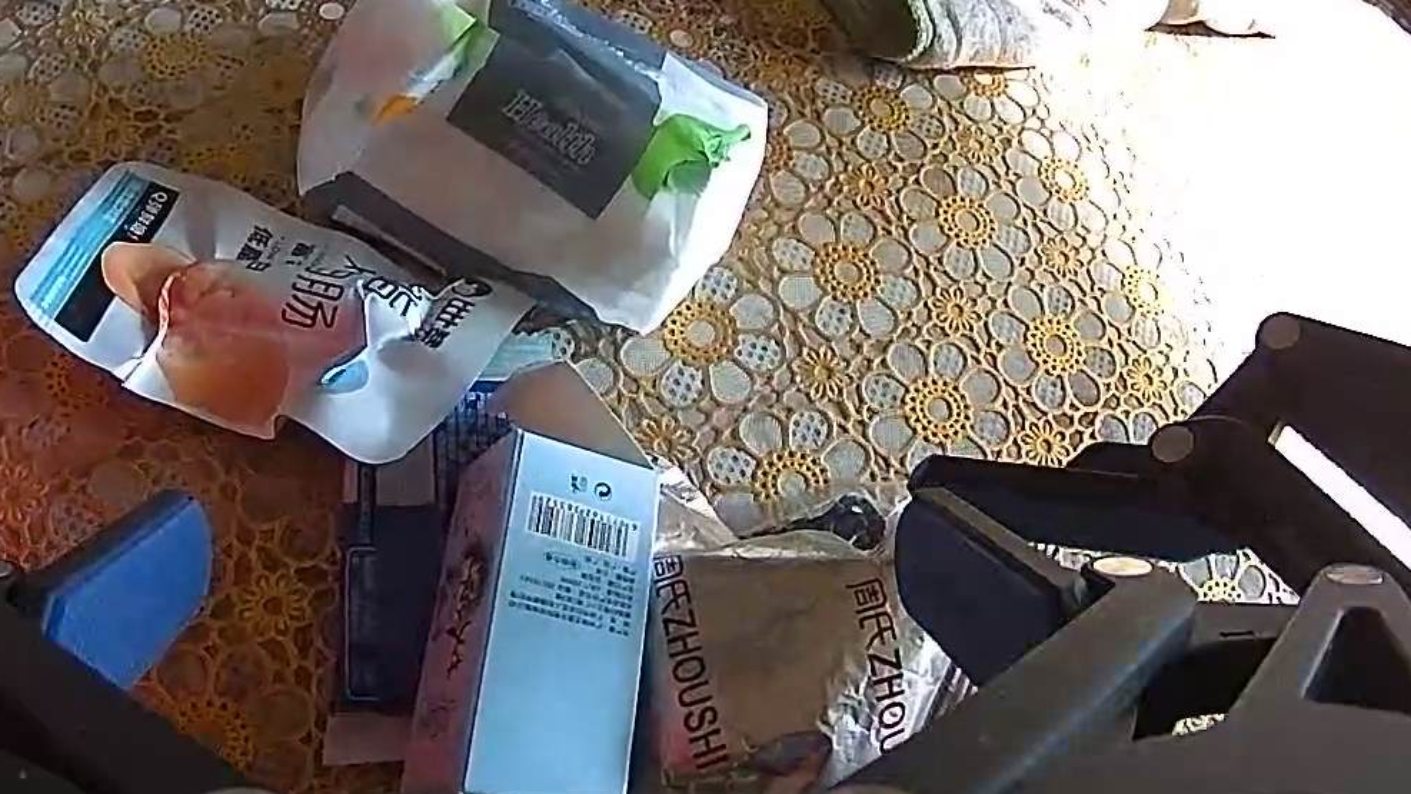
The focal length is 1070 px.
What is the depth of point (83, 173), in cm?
26.9
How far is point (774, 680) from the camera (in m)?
0.17
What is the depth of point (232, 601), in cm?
21.5
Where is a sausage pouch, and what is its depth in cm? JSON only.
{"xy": [268, 306], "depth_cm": 23.4}
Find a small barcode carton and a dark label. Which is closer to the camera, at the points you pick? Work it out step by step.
Small barcode carton: pixel (566, 637), depth ≈ 17.9 cm
Dark label: pixel (551, 148), depth ≈ 25.3 cm
Compare the depths: 17.9 < 25.3
Closer: small barcode carton
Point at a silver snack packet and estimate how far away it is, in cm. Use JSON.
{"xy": [766, 664], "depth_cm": 17.5}
